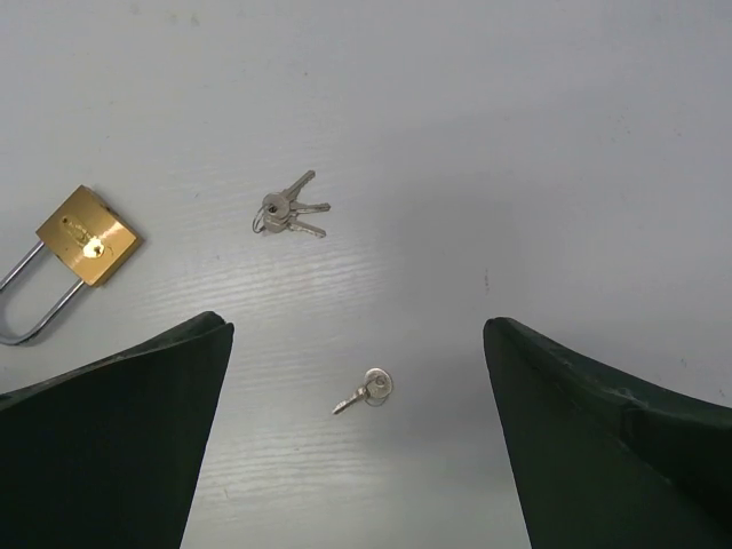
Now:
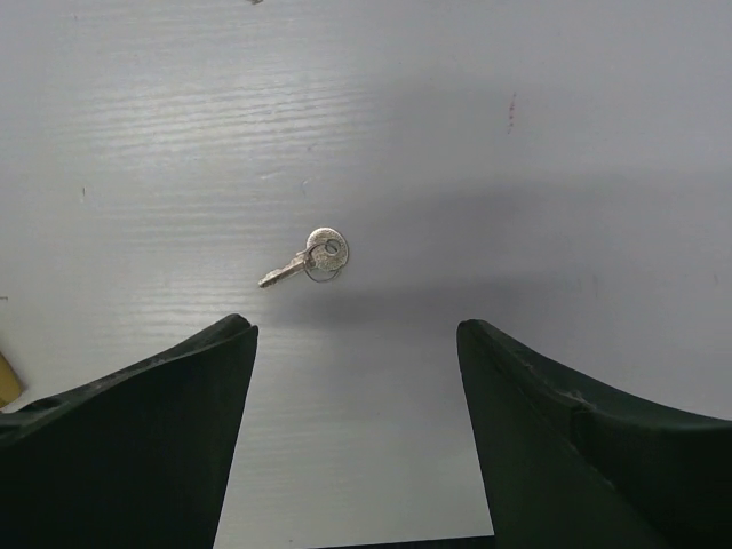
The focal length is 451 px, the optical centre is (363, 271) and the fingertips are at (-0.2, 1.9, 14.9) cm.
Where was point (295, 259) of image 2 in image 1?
[356, 392]
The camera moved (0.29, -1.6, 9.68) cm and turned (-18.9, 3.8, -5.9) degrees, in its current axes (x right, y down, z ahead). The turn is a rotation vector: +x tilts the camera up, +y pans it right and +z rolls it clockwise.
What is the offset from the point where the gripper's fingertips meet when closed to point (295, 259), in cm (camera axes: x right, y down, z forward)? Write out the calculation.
Match in image 1: (356, 392)
Lens distortion: small
Corrected for the turn = (356, 392) rotated by (18.9, -3.8, 5.9) degrees = (322, 238)
Disparity in x = 322 - 295 = 27 px
Pixels from centre = 322 - 363 = -41 px
Depth = (focal length * move right - pixels from centre * move ahead) / disparity = (451 * 0.29 - (-41) * 9.68) / 27 = (130.79 - (-396.88)) / 27 = 527.67 / 27 = 19.5 cm
Right of the camera = (x - centre x) * depth / focal length = (295 - 363) * 19.5 / 451 = -2.9 cm
Down from the camera = (y - centre y) * depth / focal length = (259 - 271) * 19.5 / 451 = -0.5 cm
From the fingertips = (right, down, depth) - fingertips = (-2.9, -0.5, 19.5) - (-0.2, 1.9, 14.9) = (-2.7, -2.4, 4.6) cm
Would the fingertips close on that exact spot? no
